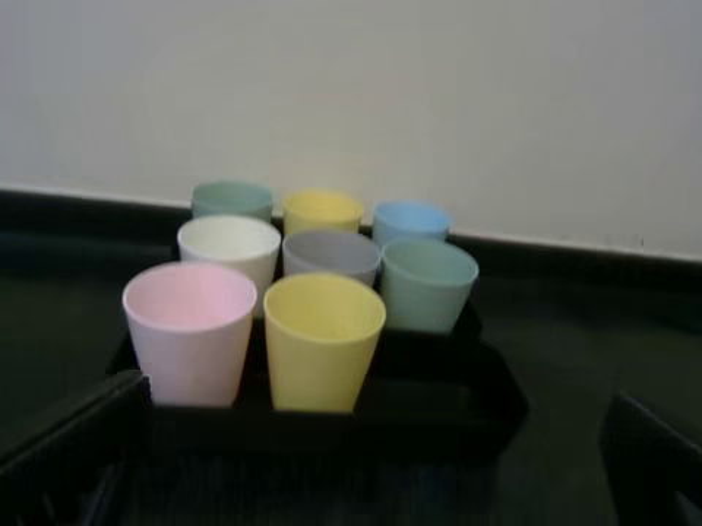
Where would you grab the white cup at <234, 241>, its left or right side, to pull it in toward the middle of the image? Right
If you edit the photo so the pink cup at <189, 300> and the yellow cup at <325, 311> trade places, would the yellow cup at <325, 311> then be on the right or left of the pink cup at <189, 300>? Left
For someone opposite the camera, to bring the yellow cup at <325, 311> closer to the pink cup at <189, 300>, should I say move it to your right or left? Right
